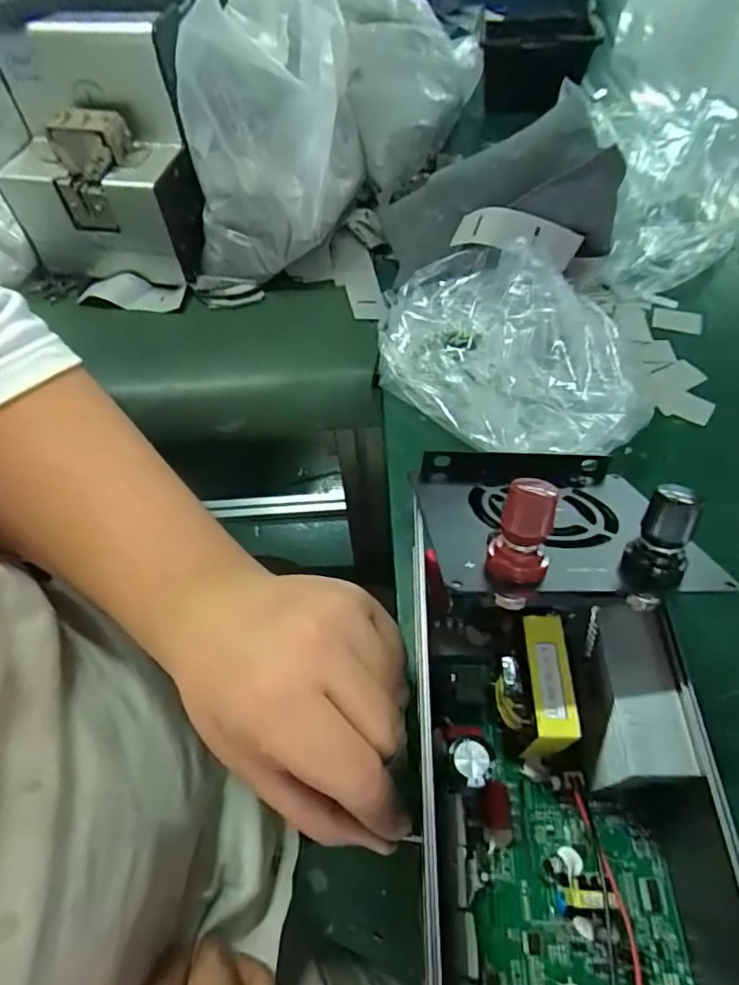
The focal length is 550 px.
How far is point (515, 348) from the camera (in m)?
0.332
